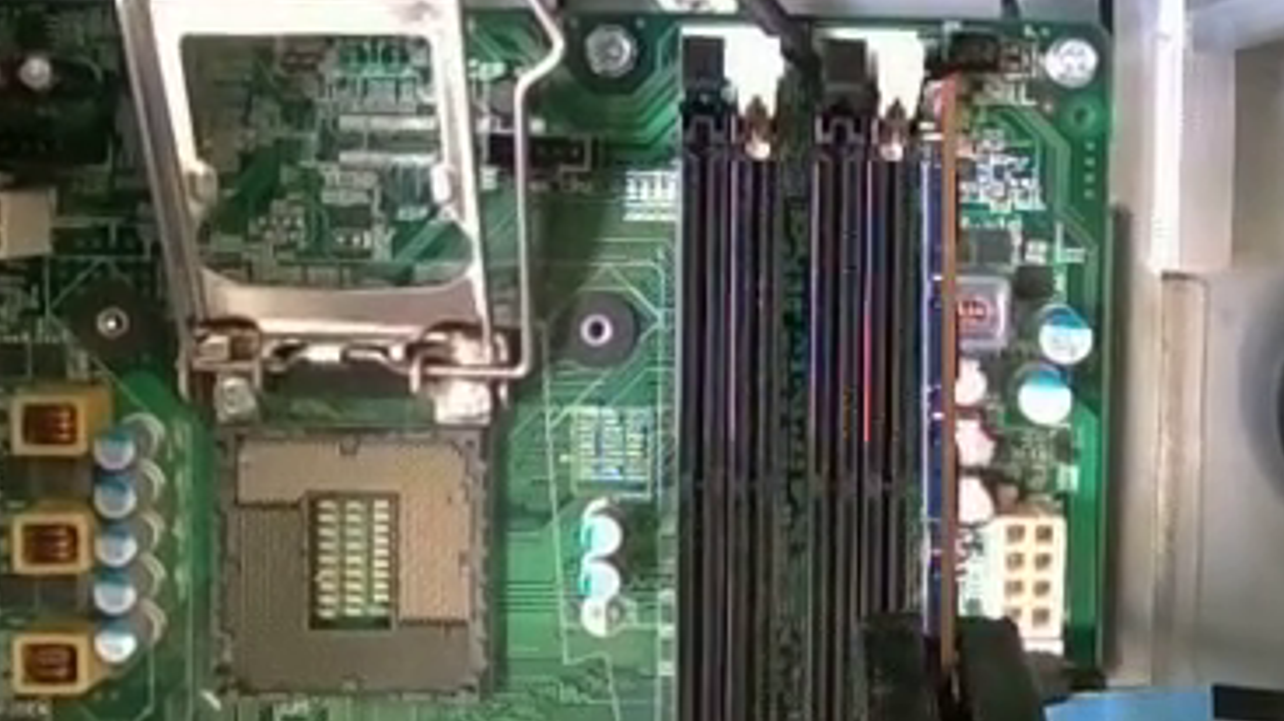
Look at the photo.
**Question:** Suppose the open processor socket and a cup placed at the exact middle of the image trade positions. Which way does the cup travel, right or left?
**Answer:** left

**Question:** To back away from the open processor socket, should the gripper move toward the right or left side of the image?
**Answer:** right

